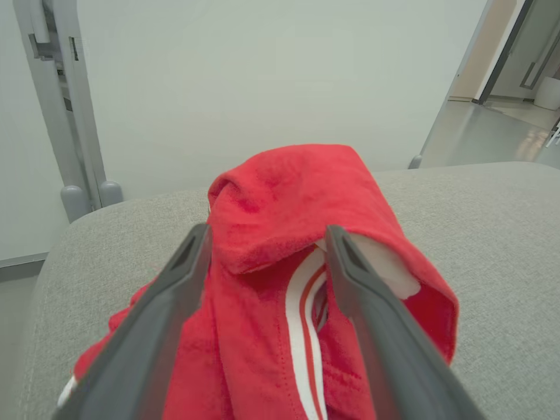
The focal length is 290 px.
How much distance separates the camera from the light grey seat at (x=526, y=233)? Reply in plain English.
The light grey seat at (x=526, y=233) appears at a camera distance of 0.399 meters.
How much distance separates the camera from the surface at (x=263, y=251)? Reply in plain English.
The surface at (x=263, y=251) appears at a camera distance of 0.135 meters.
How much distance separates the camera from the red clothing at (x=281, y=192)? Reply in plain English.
The red clothing at (x=281, y=192) appears at a camera distance of 0.163 meters.
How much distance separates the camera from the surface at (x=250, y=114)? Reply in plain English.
The surface at (x=250, y=114) appears at a camera distance of 0.642 meters.
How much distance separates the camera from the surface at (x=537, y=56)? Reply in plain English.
The surface at (x=537, y=56) appears at a camera distance of 3.456 meters.
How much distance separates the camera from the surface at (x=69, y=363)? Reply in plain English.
The surface at (x=69, y=363) appears at a camera distance of 0.187 meters.
